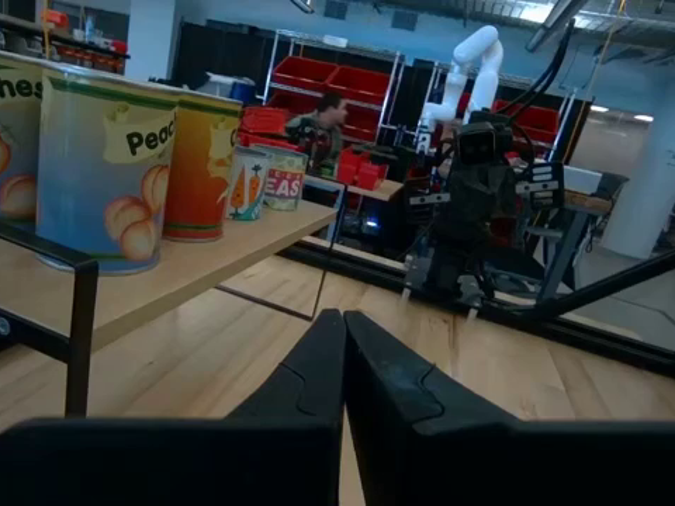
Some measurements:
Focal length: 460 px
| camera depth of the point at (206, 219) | 31 cm. |
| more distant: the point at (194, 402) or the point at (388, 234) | The point at (388, 234). |
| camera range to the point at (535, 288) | 263 cm. |
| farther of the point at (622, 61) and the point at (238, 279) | The point at (622, 61). |
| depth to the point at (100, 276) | 23 cm. |
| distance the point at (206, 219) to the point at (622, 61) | 572 cm. |
